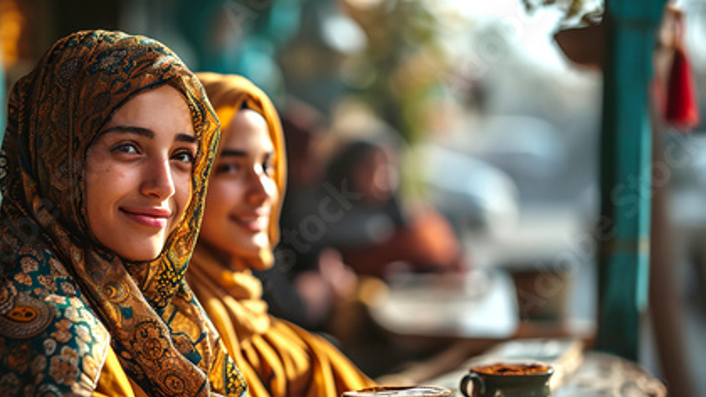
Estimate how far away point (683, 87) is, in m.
3.664
